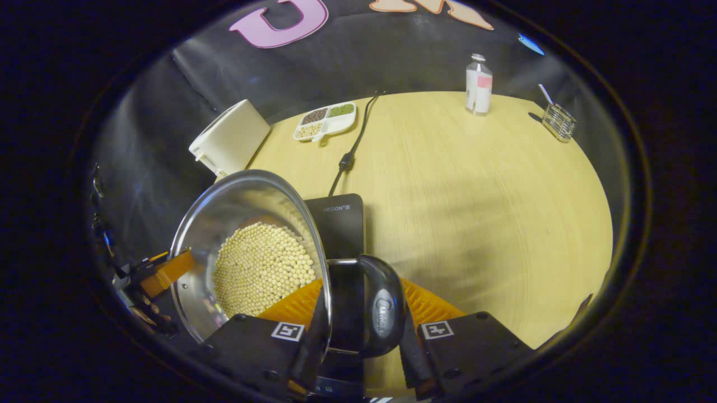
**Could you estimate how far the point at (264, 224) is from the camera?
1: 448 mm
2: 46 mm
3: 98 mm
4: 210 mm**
4

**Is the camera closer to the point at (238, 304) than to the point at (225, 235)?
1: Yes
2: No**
1

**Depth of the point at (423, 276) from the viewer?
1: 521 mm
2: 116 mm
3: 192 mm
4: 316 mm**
3

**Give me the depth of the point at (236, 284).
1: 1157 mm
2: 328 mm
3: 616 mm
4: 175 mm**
4

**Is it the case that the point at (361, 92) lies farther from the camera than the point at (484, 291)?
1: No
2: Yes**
2

